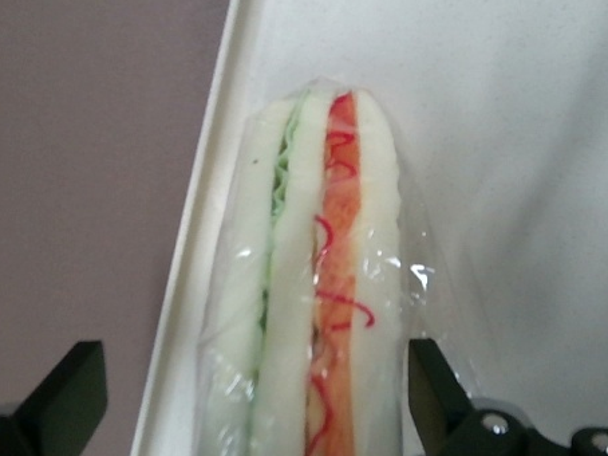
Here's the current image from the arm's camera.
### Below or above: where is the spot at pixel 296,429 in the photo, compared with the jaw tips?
below

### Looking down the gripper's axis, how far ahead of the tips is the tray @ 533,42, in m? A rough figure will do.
0.04 metres

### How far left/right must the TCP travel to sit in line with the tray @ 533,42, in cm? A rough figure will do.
right: 9 centimetres

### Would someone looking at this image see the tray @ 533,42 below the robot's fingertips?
no

